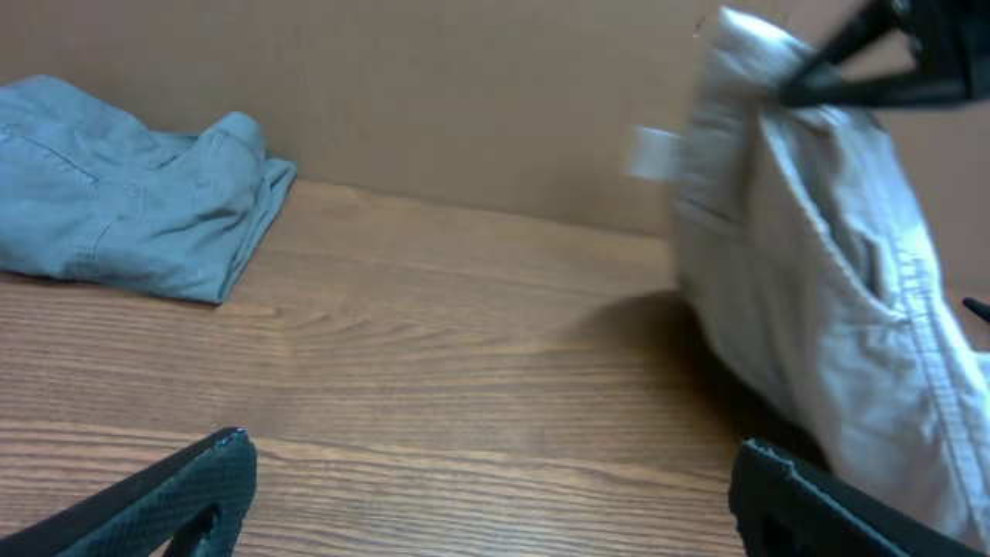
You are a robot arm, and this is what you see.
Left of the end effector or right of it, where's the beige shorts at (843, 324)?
Easy: right.
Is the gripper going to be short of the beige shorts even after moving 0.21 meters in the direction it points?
No
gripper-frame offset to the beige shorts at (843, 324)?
Shift 0.173 meters right, 0.057 meters down and 0.144 meters forward.
